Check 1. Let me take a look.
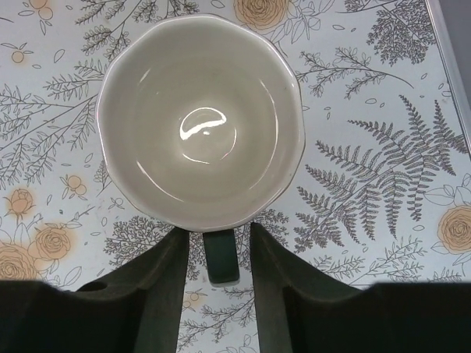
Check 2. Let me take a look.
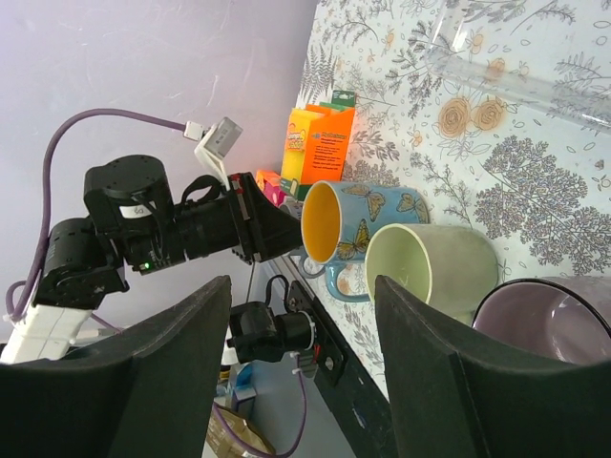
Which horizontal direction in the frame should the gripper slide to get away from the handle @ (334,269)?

left

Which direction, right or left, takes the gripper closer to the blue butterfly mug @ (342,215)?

right

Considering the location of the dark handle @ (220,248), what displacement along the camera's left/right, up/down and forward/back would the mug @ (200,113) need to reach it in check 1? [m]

right by 0.009m / down by 0.061m / back by 0.000m

